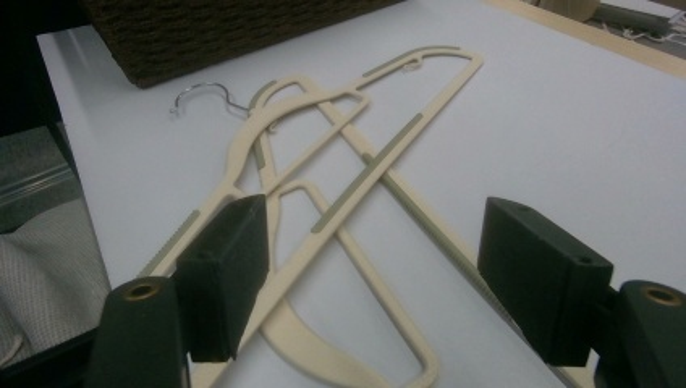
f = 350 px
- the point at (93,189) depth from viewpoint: 25.8 centimetres
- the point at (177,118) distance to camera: 31.1 centimetres
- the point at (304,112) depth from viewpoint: 31.5 centimetres
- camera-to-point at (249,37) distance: 37.4 centimetres
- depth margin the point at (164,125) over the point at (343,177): 4.4 centimetres
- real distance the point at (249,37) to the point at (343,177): 21.5 centimetres
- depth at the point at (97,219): 24.0 centimetres
